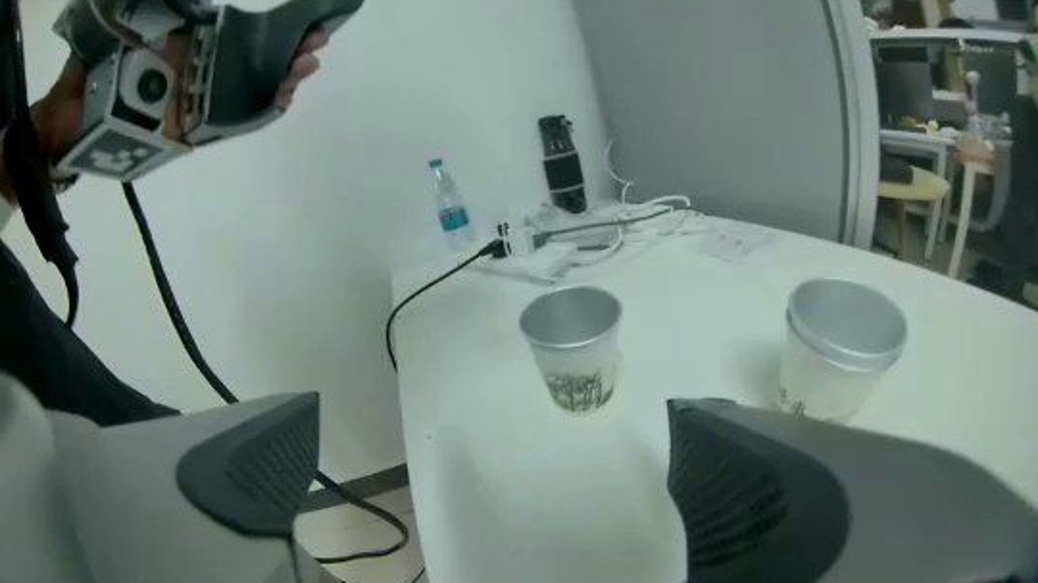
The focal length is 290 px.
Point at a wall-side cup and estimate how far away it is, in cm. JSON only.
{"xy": [573, 347], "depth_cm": 17.3}
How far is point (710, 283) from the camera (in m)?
0.31
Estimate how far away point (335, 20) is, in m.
0.14
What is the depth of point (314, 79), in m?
0.53
